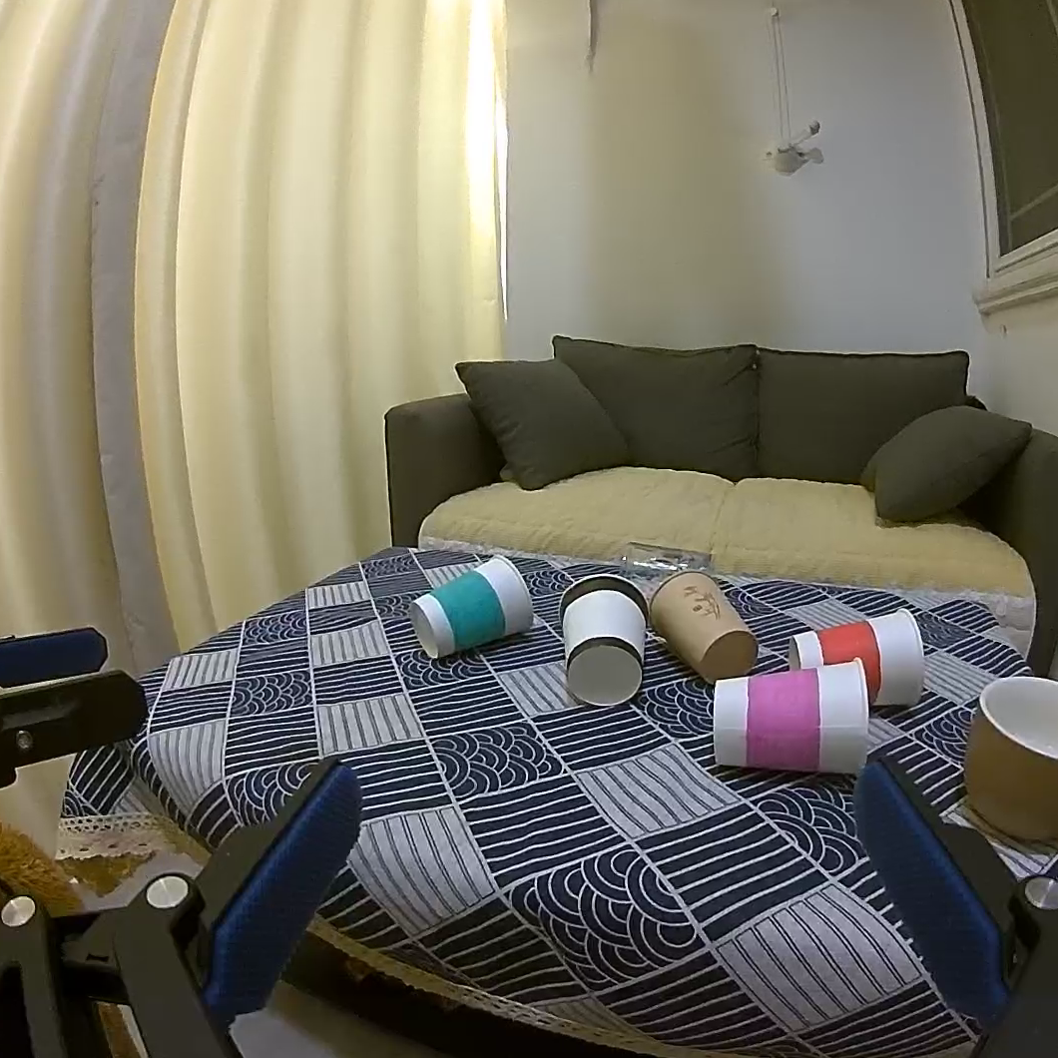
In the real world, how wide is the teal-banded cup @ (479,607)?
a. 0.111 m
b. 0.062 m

b

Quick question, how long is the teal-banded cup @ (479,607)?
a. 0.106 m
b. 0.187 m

a

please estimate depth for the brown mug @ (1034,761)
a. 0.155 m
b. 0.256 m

b

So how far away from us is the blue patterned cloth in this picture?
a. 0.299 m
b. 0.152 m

a

